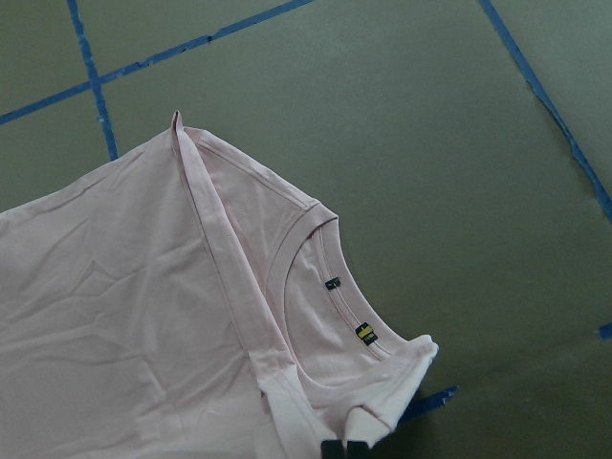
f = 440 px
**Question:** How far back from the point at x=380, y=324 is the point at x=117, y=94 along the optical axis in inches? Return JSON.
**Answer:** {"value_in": 3.4}

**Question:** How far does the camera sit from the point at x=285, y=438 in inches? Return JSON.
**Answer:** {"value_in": 11.7}

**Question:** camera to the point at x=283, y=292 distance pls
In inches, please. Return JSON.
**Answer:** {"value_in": 14.9}

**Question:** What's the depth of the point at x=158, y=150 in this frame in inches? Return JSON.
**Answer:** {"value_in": 16.8}

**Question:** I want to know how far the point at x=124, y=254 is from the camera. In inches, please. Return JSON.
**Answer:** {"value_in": 15.8}

